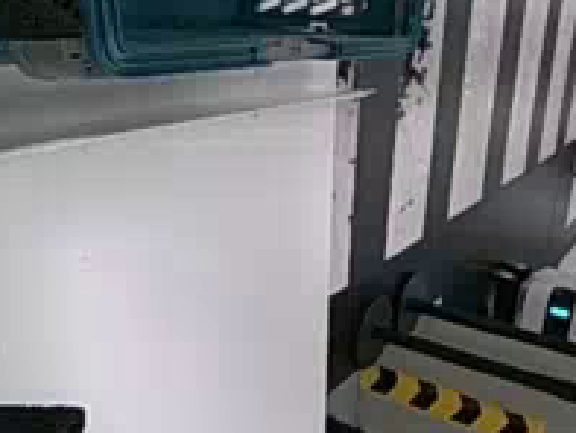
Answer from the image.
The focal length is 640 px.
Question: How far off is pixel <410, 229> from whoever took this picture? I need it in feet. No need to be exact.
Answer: Estimated at 10 ft.

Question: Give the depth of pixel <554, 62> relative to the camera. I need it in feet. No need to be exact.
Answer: About 15 ft from the camera.

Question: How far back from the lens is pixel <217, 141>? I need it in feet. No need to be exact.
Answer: 2 ft from the camera.

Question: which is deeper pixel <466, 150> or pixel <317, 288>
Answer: Pixel <466, 150> is further away.

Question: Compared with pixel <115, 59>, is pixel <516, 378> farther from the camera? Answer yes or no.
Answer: Yes

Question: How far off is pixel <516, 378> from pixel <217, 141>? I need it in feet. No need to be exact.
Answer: About 7 ft, straight-line.

